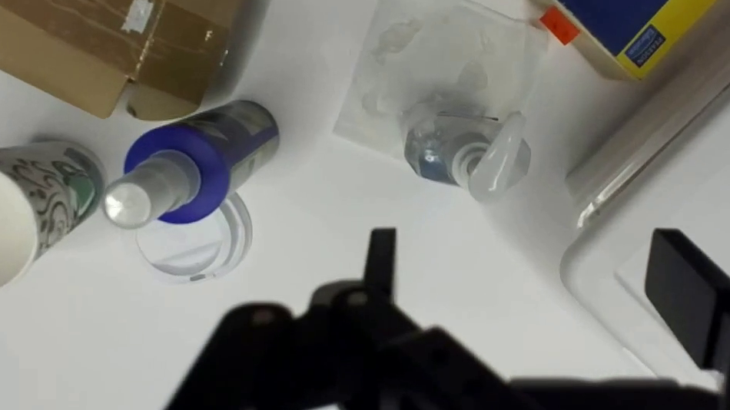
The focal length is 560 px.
pixel of the blue bottle:
(217, 148)
